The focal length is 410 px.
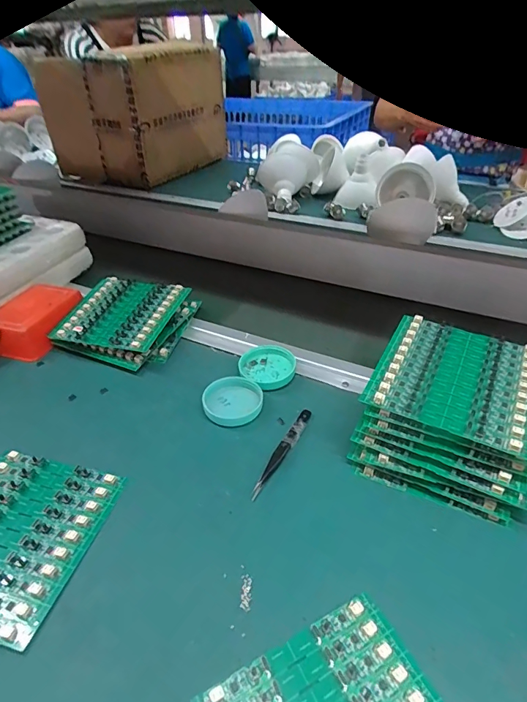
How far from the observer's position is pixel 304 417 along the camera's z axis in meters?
0.43

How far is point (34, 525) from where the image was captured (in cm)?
33.9

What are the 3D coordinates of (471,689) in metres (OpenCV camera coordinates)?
(0.129, 0.211, 0.256)

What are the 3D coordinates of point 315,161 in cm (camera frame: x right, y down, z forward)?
(13.0, -47.7, 103.8)

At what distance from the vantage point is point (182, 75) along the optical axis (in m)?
1.12

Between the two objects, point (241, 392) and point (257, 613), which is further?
point (241, 392)

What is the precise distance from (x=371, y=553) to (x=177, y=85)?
4.047 feet

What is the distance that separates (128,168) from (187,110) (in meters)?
0.26

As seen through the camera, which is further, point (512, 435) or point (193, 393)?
point (193, 393)

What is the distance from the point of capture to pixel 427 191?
0.87 meters

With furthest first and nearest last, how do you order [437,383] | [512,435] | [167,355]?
1. [167,355]
2. [437,383]
3. [512,435]

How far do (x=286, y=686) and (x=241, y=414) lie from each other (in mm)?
234

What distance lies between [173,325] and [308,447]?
257mm

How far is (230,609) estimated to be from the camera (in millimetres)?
291

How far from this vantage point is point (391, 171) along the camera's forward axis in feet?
2.87

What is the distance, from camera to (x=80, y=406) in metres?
0.47

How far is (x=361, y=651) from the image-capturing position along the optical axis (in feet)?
0.88

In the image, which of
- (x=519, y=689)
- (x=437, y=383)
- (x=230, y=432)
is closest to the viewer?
(x=519, y=689)

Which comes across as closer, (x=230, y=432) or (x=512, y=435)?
(x=512, y=435)

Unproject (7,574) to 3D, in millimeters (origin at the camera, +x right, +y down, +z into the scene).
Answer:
(-192, 168, 309)

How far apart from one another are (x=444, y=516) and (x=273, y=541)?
5.71 inches

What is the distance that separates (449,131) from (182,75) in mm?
733

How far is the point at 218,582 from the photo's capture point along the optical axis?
305mm
